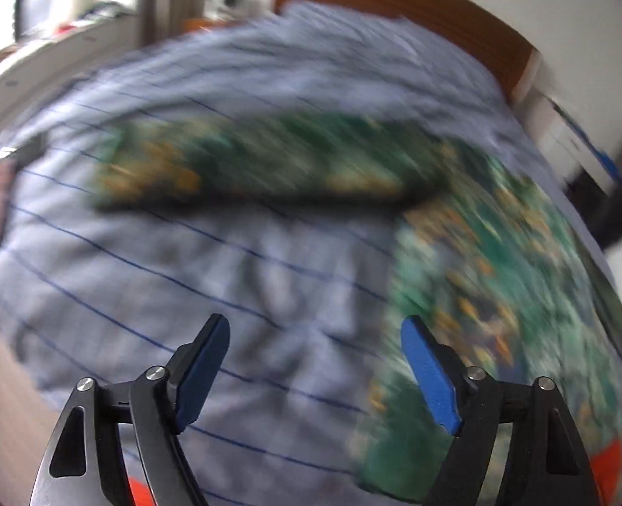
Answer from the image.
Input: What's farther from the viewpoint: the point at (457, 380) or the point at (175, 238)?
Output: The point at (175, 238).
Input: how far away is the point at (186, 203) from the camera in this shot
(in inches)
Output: 10.2 in.
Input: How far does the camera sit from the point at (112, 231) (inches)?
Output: 8.6 in.
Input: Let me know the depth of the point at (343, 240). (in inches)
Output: 11.0 in.
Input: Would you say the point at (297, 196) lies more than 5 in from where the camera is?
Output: Yes.
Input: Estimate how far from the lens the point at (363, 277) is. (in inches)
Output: 10.2 in.
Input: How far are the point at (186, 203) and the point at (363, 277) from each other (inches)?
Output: 7.8 in.
